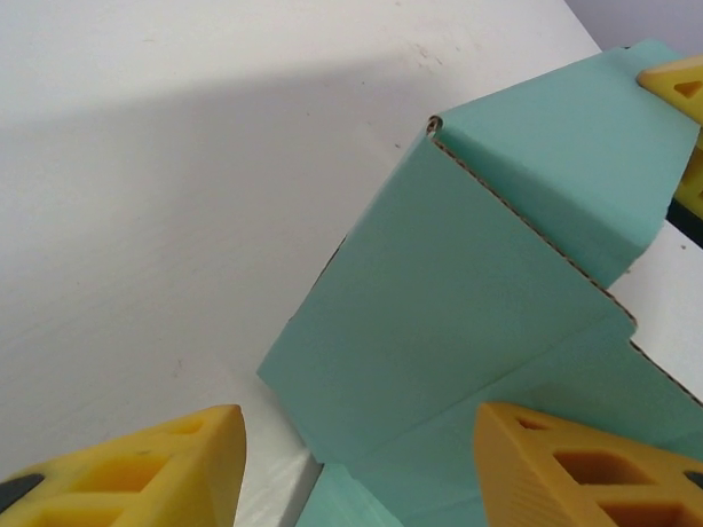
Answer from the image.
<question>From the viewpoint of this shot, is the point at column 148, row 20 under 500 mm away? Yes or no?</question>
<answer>Yes.</answer>
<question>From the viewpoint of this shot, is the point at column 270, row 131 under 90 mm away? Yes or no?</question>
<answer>No.</answer>
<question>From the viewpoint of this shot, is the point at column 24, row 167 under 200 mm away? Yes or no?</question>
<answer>Yes.</answer>
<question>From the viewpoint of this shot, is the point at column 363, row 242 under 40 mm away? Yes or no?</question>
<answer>No.</answer>
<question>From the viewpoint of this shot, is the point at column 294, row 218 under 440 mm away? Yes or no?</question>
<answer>Yes.</answer>
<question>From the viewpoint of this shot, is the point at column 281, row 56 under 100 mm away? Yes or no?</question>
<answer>No.</answer>
